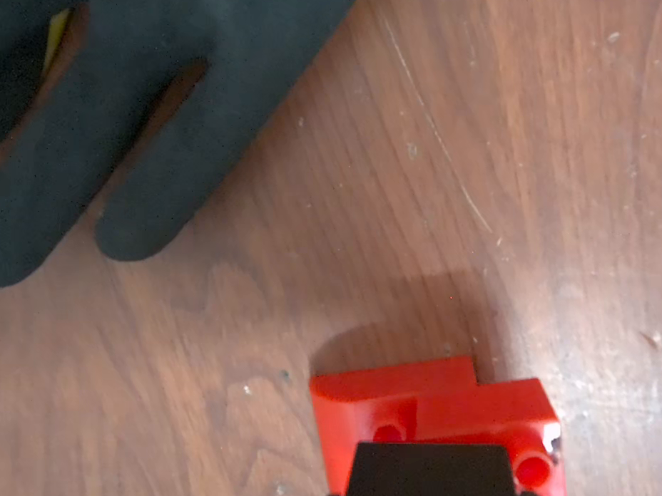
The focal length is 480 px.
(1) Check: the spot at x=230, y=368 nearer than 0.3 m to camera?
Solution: yes
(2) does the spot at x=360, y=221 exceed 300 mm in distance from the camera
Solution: no
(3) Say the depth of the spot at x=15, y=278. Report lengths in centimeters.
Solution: I'd estimate 13.4 cm.
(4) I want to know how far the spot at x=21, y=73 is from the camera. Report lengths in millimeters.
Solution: Roughly 131 mm.
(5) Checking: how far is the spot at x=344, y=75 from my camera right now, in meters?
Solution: The depth is 0.128 m.
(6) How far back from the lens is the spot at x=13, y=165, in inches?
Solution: The camera is 5.0 in from the spot at x=13, y=165.
